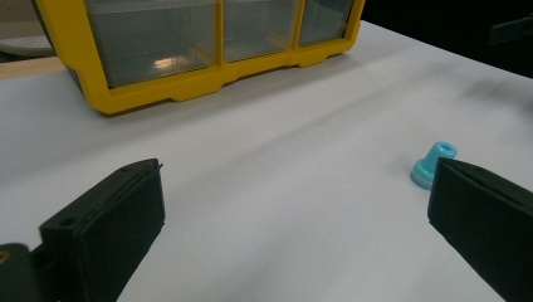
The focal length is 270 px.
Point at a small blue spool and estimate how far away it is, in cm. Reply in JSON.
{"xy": [443, 149], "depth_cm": 21.2}
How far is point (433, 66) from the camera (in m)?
0.467
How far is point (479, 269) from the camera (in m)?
0.073
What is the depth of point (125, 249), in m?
0.068
